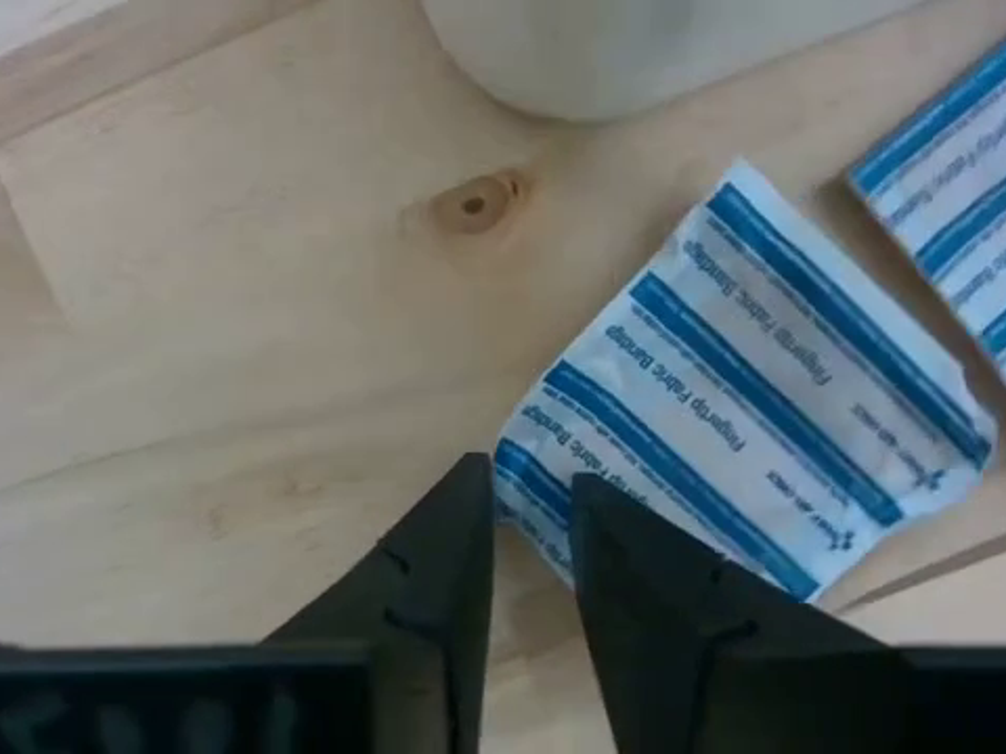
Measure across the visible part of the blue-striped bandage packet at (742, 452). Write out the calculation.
Real size ≈ 5.6 cm
Edges: (600, 315), (855, 560)
Size in the image = √((855 − 600)² + (560 − 315)²) = 354 px
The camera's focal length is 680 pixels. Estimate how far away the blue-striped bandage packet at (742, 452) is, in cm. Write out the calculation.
Depth = focal length × real size / size in the image = 680 × 5.6 / 354 = 10.8 cm
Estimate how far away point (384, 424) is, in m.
0.111
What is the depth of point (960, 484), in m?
0.103
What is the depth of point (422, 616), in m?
0.063
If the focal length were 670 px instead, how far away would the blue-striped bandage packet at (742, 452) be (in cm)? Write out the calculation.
Depth = focal length × real size / size in the image = 670 × 5.6 / 354 = 10.6 cm
